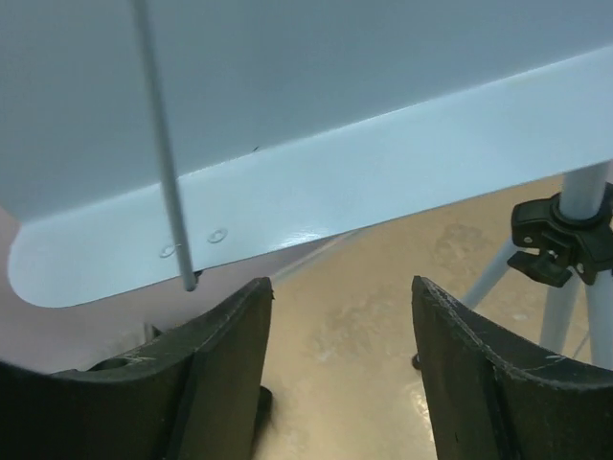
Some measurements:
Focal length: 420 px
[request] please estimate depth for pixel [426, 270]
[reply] Around 57.9 cm
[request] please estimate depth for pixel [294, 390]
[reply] Around 54.3 cm
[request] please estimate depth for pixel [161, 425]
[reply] Around 6.3 cm
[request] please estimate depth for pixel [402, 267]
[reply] Around 59.7 cm
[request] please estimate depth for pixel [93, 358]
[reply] Around 71.3 cm
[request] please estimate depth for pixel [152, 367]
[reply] Around 7.2 cm
